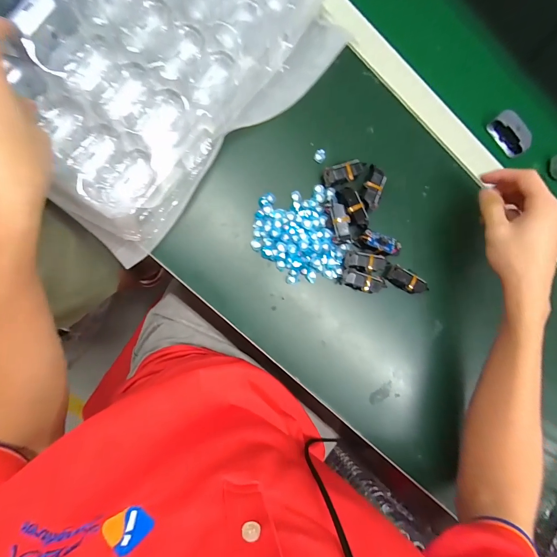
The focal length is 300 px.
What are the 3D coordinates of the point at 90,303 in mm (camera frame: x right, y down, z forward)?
(-367, 49, 583)

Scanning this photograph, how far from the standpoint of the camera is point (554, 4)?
477 mm

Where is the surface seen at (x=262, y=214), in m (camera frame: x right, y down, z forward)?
(-0.018, -0.074, 0.342)

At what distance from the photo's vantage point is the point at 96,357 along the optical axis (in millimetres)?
940

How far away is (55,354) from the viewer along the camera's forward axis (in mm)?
262

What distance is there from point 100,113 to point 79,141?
0.107 ft

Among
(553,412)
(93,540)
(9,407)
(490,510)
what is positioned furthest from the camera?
(553,412)

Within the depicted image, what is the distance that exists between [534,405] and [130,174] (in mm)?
471

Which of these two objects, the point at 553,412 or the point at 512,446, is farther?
the point at 553,412

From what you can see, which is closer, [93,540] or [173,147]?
[93,540]

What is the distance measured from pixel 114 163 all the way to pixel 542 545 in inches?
27.29

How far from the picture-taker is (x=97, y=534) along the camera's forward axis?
6.53 inches

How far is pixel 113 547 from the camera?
0.530 ft

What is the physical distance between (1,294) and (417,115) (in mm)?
463

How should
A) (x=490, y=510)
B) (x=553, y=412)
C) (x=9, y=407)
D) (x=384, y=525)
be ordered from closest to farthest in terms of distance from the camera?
(x=9, y=407), (x=384, y=525), (x=490, y=510), (x=553, y=412)

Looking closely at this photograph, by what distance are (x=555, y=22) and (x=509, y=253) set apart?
1.597 ft

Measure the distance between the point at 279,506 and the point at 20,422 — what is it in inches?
8.65

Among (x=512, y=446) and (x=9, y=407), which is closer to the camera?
(x=9, y=407)

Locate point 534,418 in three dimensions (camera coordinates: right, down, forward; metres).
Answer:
(0.263, 0.144, 0.308)

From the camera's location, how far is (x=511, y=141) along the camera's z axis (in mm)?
395

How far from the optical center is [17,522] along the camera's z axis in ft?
0.540

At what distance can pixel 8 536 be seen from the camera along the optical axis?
158 mm

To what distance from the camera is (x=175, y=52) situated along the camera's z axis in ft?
0.982
